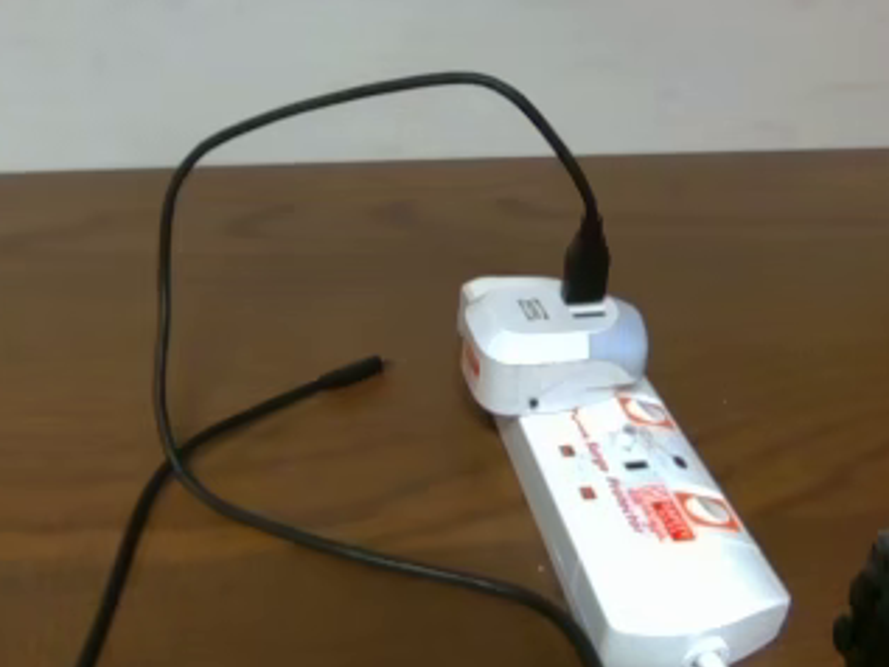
Query: open gripper how much for the white adapter at (548,354) in mm? Roughly is fine.
Result: 72
Query: Tell me how far into the scene the white adapter at (548,354) sits, measured from the camera. I need it in mm. Roughly is fine.
Result: 344
